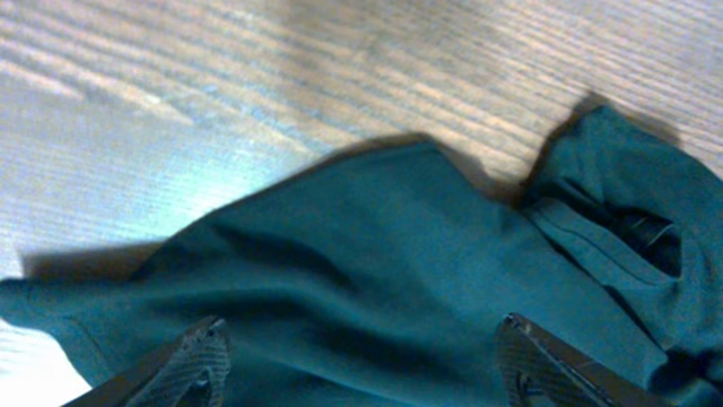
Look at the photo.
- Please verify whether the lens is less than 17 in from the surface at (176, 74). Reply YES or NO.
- YES
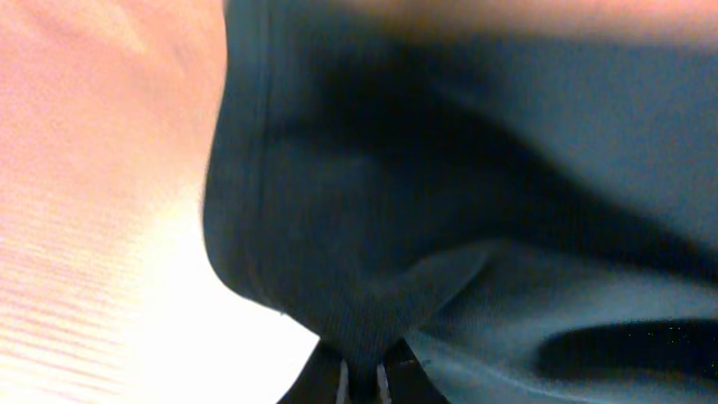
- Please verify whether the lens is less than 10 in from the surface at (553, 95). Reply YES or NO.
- YES
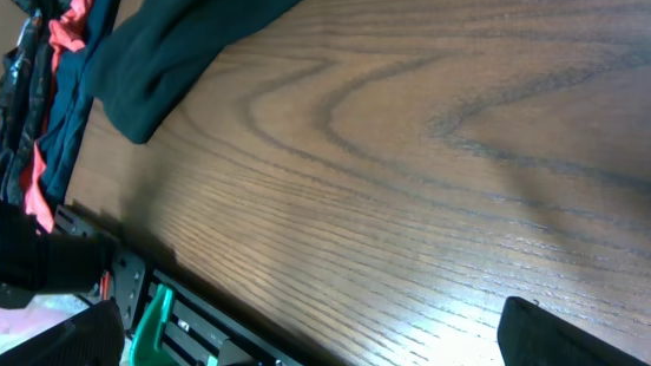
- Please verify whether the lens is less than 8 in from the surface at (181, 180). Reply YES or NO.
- NO
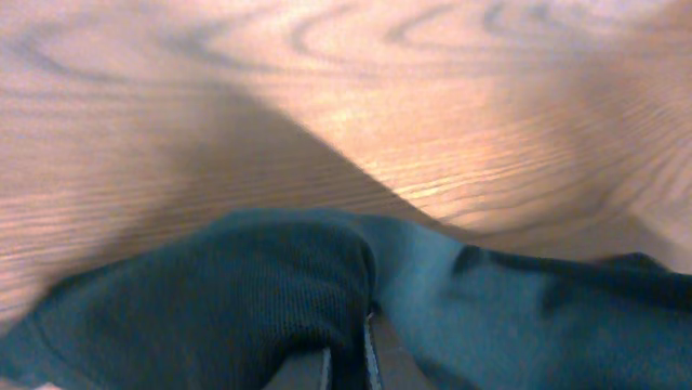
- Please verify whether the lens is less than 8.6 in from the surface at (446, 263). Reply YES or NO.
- NO
